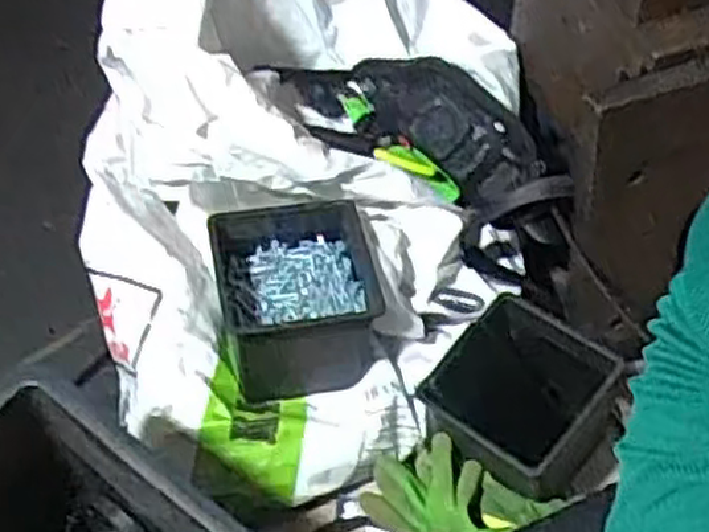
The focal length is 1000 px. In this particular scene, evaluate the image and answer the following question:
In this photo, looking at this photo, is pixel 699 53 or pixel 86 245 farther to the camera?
pixel 86 245

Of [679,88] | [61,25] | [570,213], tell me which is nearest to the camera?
[679,88]

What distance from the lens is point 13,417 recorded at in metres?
0.72

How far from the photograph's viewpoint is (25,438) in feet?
2.42

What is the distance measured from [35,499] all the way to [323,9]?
559mm

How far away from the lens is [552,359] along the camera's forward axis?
2.780ft

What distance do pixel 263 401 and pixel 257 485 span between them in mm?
78

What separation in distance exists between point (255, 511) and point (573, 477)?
0.935 ft

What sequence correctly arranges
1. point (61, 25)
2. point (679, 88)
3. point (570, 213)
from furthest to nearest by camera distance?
point (61, 25), point (570, 213), point (679, 88)

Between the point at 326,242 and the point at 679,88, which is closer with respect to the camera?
the point at 679,88

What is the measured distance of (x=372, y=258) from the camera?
880 mm

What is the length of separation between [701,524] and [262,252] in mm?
579

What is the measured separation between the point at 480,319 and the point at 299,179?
0.20 meters

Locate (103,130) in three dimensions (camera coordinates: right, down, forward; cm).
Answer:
(-23.9, -12.9, 96.7)

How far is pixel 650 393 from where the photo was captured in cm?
38.3

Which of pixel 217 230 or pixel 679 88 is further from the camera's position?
pixel 217 230

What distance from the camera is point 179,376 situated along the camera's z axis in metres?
0.87

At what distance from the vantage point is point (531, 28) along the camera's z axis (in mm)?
962

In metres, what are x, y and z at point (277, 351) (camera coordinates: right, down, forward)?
(-0.065, 0.071, 0.843)

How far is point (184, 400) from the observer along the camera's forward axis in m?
0.87

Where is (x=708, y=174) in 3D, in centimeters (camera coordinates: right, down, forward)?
(29.5, -7.7, 82.5)

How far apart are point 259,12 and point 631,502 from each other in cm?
75.1

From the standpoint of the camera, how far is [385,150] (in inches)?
34.22
